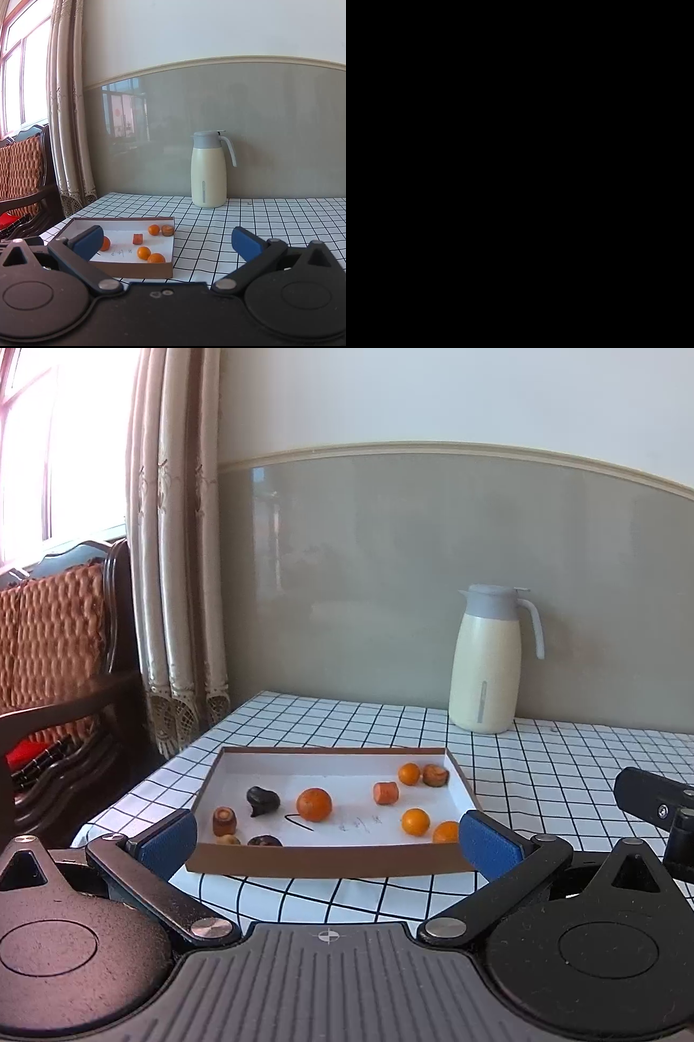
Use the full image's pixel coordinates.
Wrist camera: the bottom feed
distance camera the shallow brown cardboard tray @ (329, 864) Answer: 37.3cm.
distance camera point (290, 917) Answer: 33.5cm.
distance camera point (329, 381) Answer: 69.5cm.
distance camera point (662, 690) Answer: 69.8cm.
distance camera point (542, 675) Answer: 77.2cm.
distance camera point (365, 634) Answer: 84.7cm.
